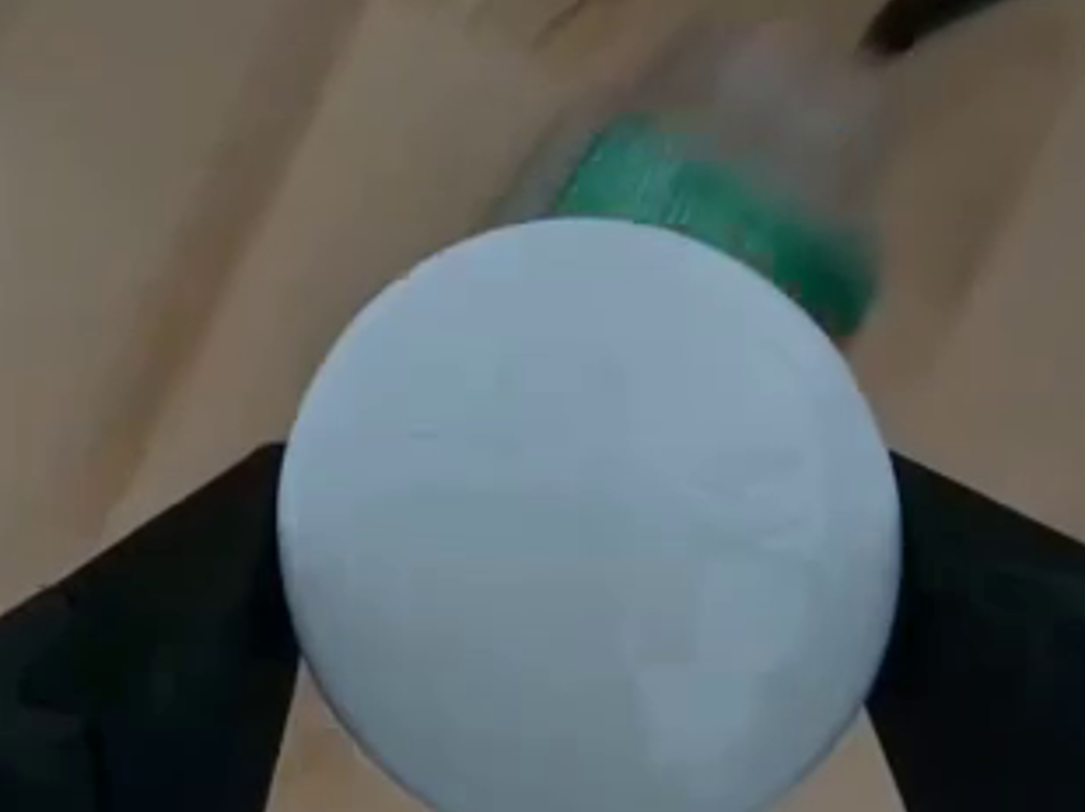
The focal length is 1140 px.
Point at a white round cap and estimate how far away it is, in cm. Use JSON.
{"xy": [593, 516], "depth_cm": 8.7}
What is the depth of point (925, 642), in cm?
8.5
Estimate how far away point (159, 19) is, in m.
0.22
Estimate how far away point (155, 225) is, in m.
0.22
